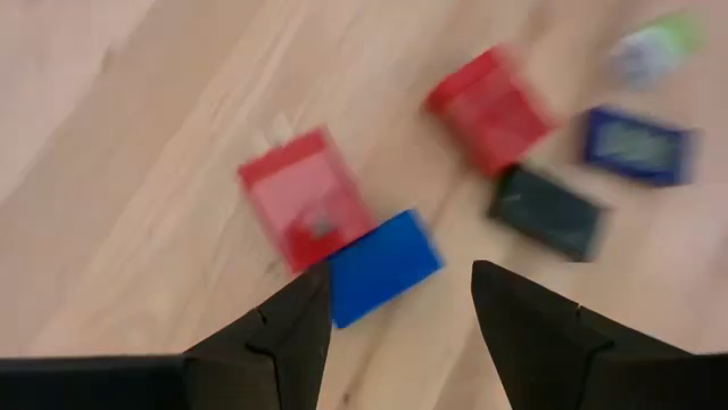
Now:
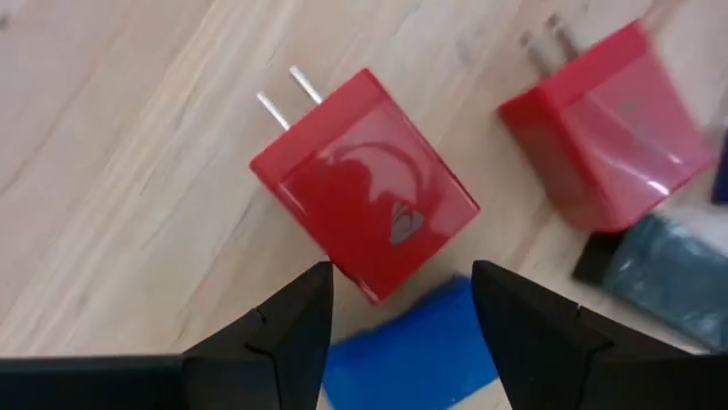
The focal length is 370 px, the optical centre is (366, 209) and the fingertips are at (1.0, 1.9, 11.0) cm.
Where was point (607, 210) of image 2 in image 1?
[489, 157]
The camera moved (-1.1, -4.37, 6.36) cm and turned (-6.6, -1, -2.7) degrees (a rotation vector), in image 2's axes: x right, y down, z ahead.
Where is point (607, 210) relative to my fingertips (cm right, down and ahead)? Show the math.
Same point in image 1: (489, 157)
Lens distortion: small
Corrected for the turn = (489, 157) rotated by (6.6, 1, 2.7) degrees = (502, 118)
Parallax in x = 502 − 607 = -105 px
Pixels from centre = 502 − 366 = 136 px
Depth = (focal length × move right − pixels from centre × move ahead) ÷ parallax = (370 × (-1.1) − 136 × 6.36) ÷ (-105) = (-407 − 864.96) ÷ (-105) = -1271.96 ÷ (-105) = 12.1 cm
Right of the camera = (x − centre x) × depth ÷ focal length = (607 − 366) × 12.1 ÷ 370 = 7.9 cm
Down from the camera = (y − centre y) × depth ÷ focal length = (210 − 209) × 12.1 ÷ 370 = 0.0 cm
Offset = (right, down, depth) − fingertips = (7.9, 0.0, 12.1) − (1.0, 1.9, 11.0) = (6.9, -1.9, 1.1) cm
Between the fingers? no
